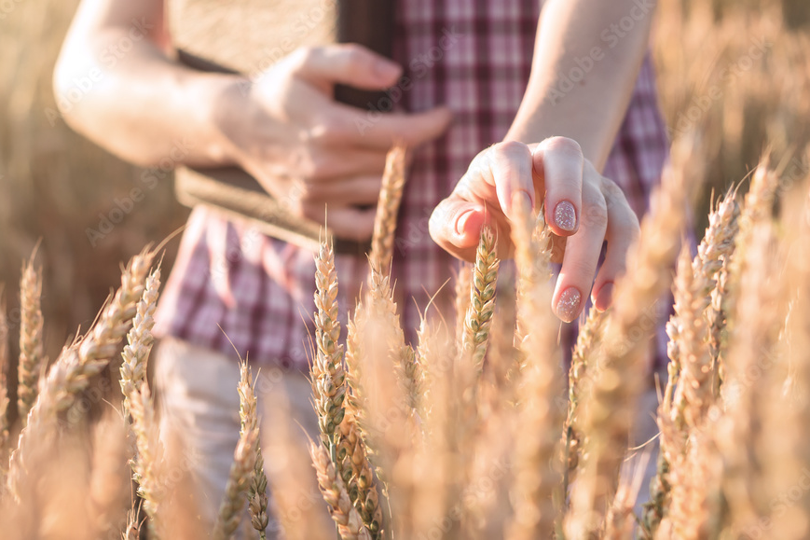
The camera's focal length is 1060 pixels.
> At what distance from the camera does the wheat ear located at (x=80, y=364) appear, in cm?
The wheat ear located at (x=80, y=364) sits about 41.2 cm away.
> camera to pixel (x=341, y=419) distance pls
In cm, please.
The depth is 43.6 cm.
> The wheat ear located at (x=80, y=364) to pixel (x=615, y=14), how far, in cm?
My estimate is 33.5 cm.
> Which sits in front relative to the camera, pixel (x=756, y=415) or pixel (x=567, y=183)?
Pixel (x=756, y=415), I think.
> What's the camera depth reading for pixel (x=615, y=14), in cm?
About 56.6 cm.
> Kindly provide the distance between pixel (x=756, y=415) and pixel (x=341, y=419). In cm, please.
Approximately 16.4 cm.
